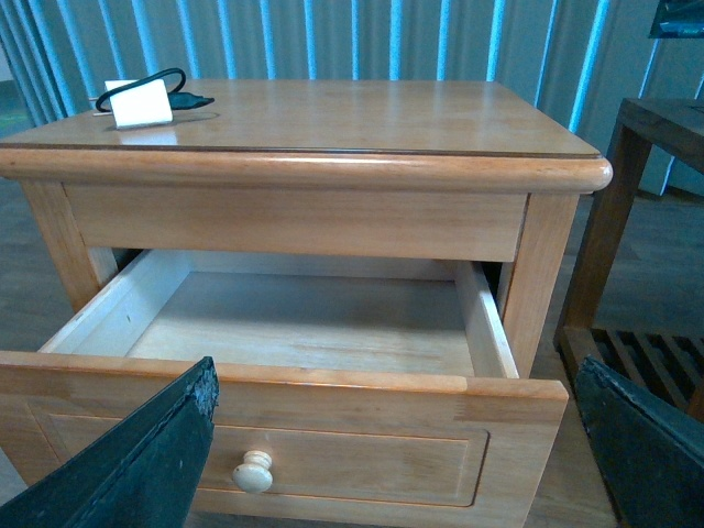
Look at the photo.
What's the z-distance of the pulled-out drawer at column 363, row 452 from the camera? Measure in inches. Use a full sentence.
The pulled-out drawer at column 363, row 452 appears at a camera distance of 11.0 in.

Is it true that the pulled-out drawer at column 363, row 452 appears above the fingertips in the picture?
No.

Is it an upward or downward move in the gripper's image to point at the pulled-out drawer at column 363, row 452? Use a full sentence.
To be aimed dead at the pulled-out drawer at column 363, row 452, I should move in my camera view down.

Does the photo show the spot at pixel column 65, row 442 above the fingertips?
No.

